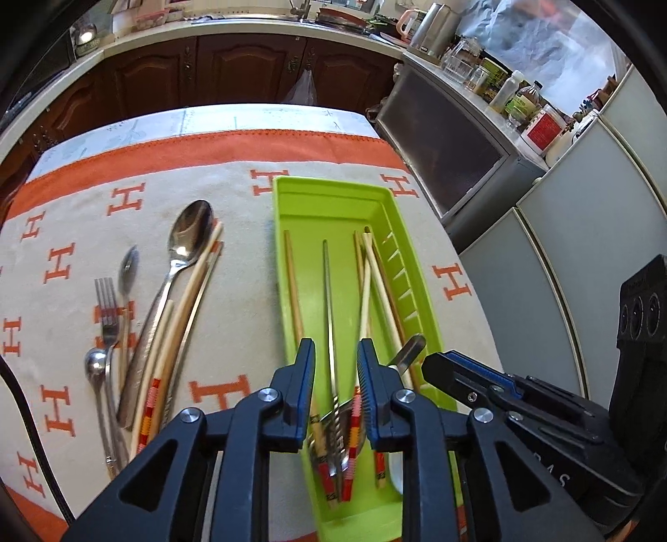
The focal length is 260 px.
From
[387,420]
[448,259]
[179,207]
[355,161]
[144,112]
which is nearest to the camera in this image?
[387,420]

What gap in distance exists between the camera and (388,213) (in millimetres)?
249

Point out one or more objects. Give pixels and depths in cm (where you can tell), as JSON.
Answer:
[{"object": "H-patterned cloth", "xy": [234, 200], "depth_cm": 24.4}, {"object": "large spoon", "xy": [183, 254], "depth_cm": 19.3}, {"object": "green tray", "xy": [411, 267], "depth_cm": 21.8}, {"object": "fork", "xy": [106, 308]}, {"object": "metal chopstick", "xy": [329, 300], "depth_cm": 22.0}]

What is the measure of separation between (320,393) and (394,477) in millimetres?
95

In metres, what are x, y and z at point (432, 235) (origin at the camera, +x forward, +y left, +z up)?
(0.306, -0.128, 0.060)

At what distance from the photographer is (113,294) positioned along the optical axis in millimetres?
165

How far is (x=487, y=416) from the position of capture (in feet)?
0.205

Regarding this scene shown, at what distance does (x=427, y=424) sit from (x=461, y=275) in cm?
26.5

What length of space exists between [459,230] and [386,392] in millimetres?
707

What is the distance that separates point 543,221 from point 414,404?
574 millimetres

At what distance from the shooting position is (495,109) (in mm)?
578

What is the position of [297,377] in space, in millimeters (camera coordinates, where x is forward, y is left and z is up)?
(91, 13, -36)

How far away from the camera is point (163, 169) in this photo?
0.237m

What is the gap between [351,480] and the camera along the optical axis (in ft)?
0.465

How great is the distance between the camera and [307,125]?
0.356 m

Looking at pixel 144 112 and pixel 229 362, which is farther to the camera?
pixel 144 112

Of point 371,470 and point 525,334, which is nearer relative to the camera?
point 371,470

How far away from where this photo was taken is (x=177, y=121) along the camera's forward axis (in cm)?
28.8
